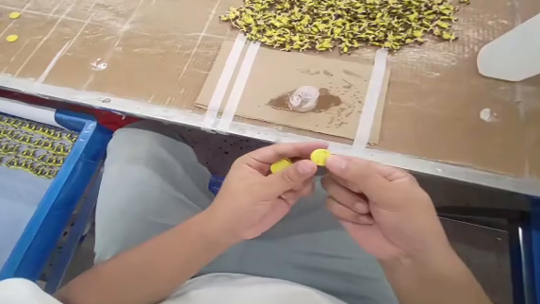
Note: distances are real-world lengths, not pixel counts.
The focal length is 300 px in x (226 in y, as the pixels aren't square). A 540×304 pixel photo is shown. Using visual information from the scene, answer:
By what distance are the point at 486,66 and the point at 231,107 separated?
1.116 feet

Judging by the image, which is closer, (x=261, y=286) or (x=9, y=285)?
(x=9, y=285)

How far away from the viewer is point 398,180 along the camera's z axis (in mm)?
294

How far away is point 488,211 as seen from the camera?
0.932 m

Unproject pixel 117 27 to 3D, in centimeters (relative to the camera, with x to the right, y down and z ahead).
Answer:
(-24.7, -26.7, 40.9)

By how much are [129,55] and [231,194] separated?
32.3cm

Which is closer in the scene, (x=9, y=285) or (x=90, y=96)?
(x=9, y=285)

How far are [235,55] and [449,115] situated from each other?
0.301 m

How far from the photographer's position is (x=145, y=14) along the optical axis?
0.421 meters

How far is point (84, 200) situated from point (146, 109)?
1.112 ft

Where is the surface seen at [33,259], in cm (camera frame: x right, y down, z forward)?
(-39.4, 24.1, 47.6)

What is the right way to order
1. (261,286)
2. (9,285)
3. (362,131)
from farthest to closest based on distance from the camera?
(362,131) > (261,286) > (9,285)

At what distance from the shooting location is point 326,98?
0.417m

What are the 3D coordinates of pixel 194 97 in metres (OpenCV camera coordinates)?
(-0.105, -0.099, 0.396)

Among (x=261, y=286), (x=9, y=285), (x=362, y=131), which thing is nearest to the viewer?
(x=9, y=285)

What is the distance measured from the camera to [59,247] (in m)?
0.562

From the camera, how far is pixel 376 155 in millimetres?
409

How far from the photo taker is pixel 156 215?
45.5 centimetres

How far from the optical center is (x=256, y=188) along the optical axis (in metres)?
0.275

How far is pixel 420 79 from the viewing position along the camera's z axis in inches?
17.52

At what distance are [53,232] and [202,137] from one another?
622mm

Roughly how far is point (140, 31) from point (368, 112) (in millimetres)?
378
